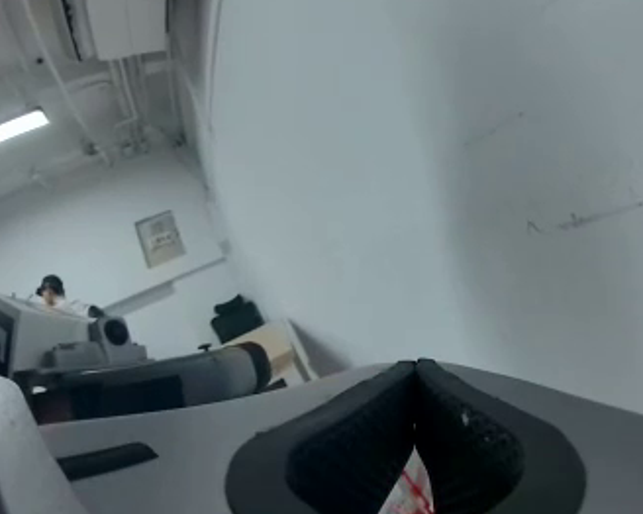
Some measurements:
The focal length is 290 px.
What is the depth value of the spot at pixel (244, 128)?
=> 111.3 cm
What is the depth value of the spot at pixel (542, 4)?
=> 15.8 cm
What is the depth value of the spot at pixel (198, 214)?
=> 286.1 cm
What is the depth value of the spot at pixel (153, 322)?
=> 268.0 cm
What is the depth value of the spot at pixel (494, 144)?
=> 27.3 cm
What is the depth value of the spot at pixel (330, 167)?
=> 62.9 cm
